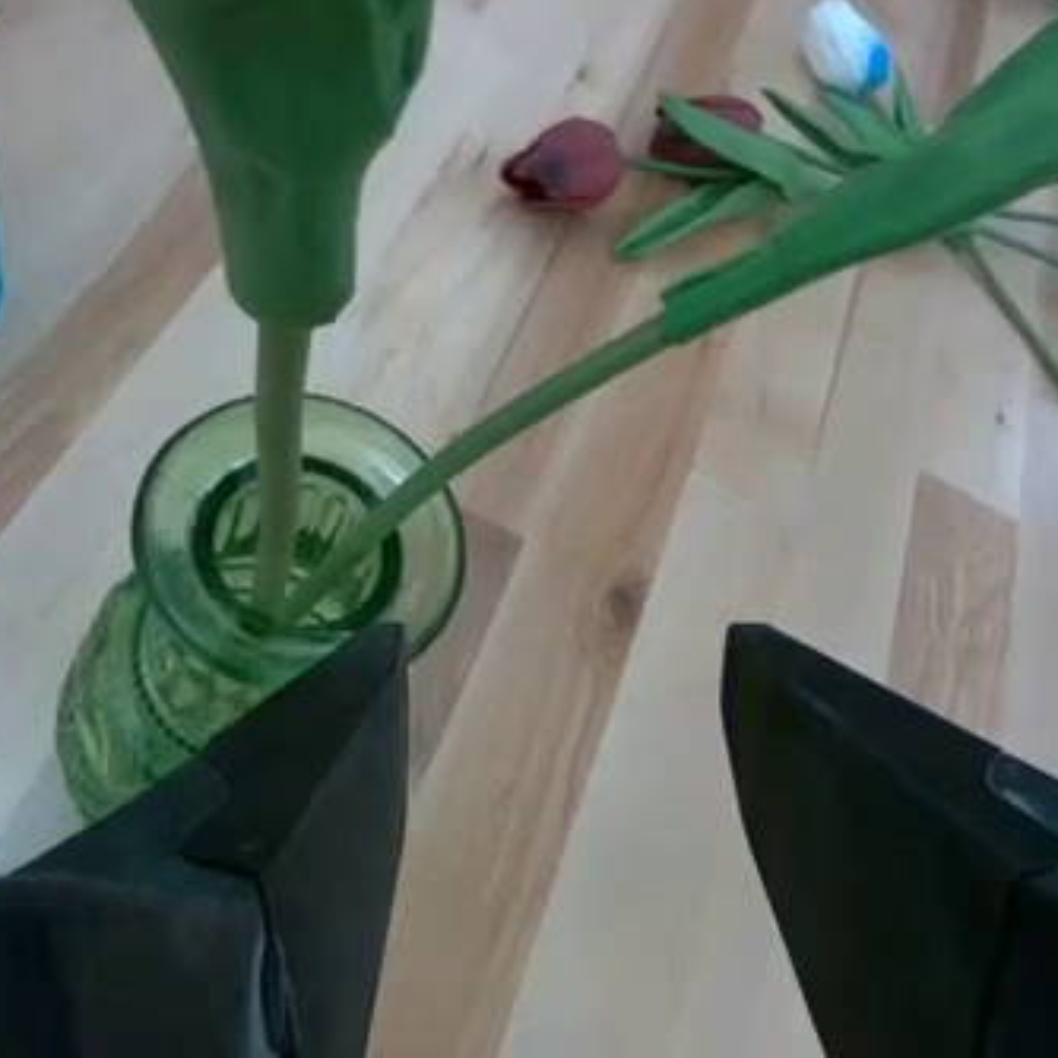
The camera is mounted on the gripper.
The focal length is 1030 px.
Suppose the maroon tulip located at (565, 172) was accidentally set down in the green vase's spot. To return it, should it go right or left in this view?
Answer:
Right.
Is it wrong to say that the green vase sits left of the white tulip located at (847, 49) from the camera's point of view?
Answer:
No.
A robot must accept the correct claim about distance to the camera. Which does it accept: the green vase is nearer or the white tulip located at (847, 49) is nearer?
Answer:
The green vase is nearer.
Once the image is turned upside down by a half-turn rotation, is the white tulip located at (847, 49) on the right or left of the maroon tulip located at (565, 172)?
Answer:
Left.
